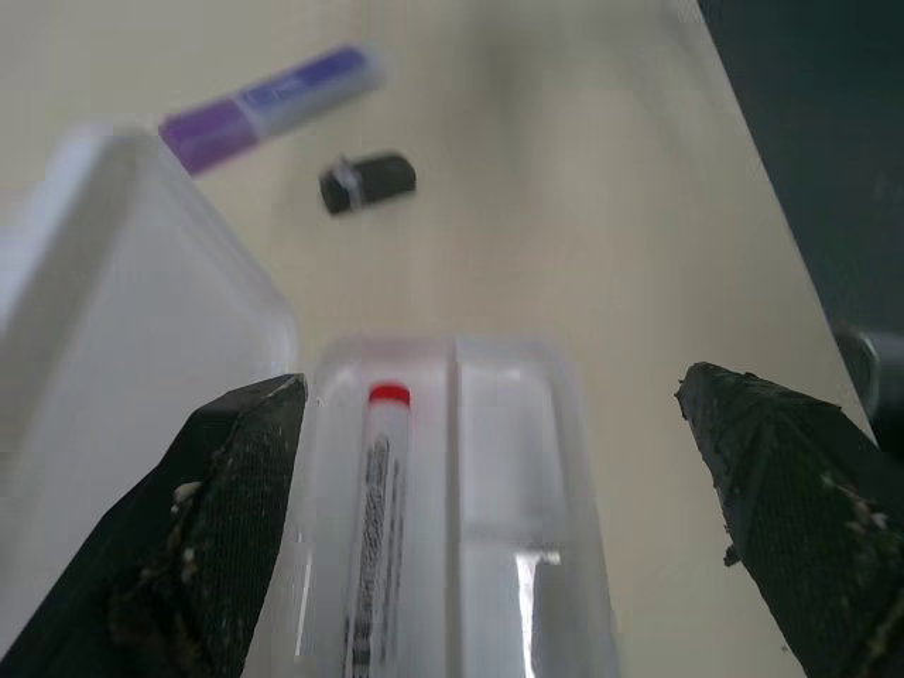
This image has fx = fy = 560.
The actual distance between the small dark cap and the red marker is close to 13.8 cm.
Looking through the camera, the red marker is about 16.4 cm away.
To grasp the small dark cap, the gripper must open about 1.9 cm.
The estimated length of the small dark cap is 3.9 cm.
